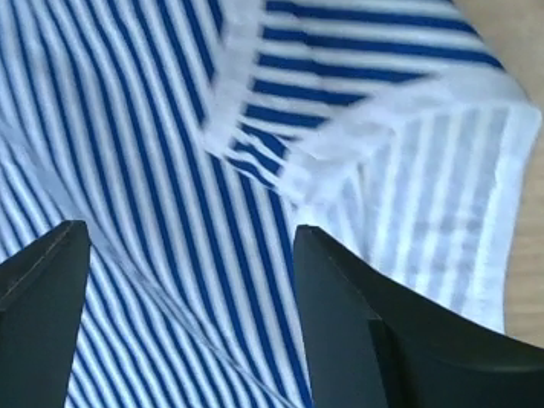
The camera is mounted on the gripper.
Would you say the spot at x=471, y=336 lies more than 52 mm from where the camera is? True or false?
Answer: true
Find the depth of the spot at x=269, y=152. [mm] No need to be exact.
Answer: 247 mm
How much is the distance from the spot at x=471, y=336 to the spot at x=34, y=286? [mm] No need to be exact.
Answer: 67 mm
